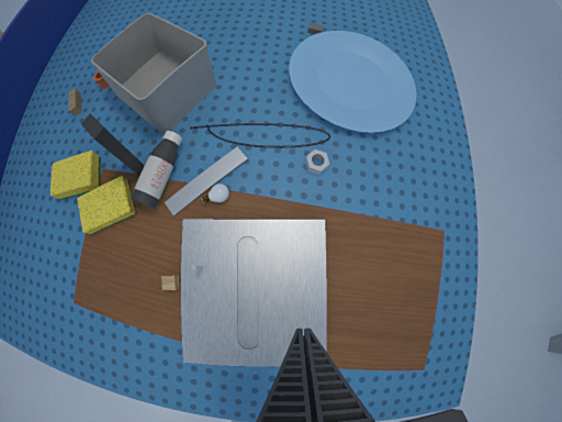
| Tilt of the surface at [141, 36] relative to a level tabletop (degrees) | 90° |
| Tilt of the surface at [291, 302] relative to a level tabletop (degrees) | 0° |
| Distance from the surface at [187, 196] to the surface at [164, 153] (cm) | 7 centimetres |
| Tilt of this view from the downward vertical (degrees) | 12° |
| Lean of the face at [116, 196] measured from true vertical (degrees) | 90° |
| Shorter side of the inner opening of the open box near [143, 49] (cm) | 13 centimetres |
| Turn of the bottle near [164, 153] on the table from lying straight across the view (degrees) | 71° |
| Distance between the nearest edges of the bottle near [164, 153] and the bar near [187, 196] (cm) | 1 centimetre |
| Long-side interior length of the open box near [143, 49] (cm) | 17 centimetres |
